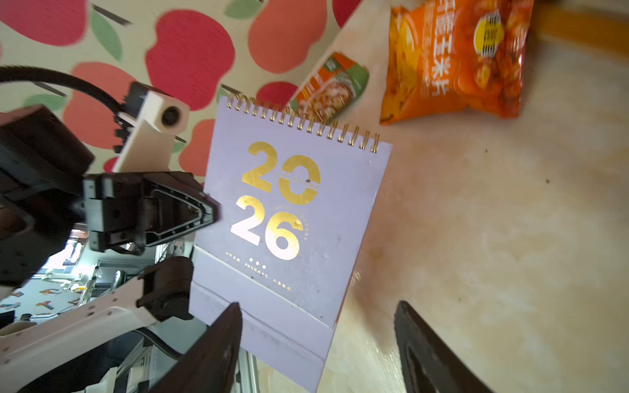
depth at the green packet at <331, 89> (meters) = 0.38
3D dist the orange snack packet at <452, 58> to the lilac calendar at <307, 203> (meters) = 0.19
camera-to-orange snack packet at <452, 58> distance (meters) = 0.21
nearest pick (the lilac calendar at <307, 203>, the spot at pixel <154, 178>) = lilac calendar at <307, 203>
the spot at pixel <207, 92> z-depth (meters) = 0.49
